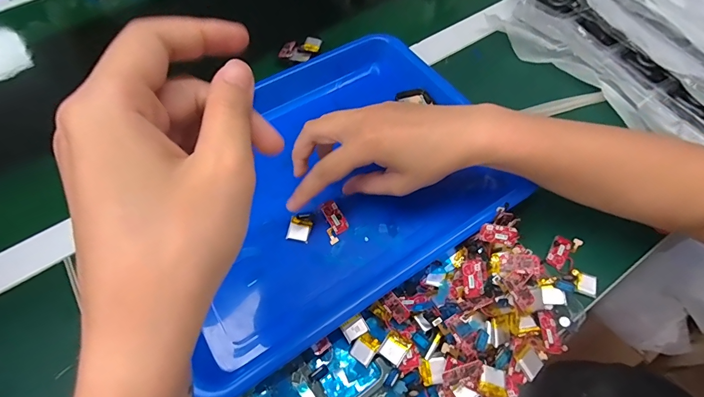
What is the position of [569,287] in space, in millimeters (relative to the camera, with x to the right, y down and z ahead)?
(169, 69, 290)

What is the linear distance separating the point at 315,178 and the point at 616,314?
700 millimetres

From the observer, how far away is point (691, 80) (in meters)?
0.347

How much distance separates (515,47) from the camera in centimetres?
43.8

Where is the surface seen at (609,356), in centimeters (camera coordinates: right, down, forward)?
(46.2, 28.2, 67.0)

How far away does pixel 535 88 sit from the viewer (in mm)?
432

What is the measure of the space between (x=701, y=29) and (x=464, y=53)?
20.9 cm

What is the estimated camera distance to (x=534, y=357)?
10.63 inches

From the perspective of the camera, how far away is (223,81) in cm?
15.4

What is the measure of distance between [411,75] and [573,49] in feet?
0.634

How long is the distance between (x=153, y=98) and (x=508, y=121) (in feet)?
0.751

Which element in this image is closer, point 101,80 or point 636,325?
point 101,80

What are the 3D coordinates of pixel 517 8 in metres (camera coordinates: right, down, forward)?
(0.206, -0.236, 0.465)

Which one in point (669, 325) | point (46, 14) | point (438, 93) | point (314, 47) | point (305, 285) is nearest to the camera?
point (305, 285)

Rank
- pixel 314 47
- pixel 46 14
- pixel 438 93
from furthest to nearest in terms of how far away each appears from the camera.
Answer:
pixel 46 14 → pixel 314 47 → pixel 438 93

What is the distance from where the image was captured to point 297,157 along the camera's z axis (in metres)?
0.304

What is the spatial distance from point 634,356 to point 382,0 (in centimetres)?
170.3

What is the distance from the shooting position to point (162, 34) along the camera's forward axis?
0.139m

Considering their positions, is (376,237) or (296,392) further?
(376,237)

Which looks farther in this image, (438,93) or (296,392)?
(438,93)

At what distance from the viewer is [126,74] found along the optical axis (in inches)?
4.83

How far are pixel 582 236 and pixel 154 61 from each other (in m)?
0.349

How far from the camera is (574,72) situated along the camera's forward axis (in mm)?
420
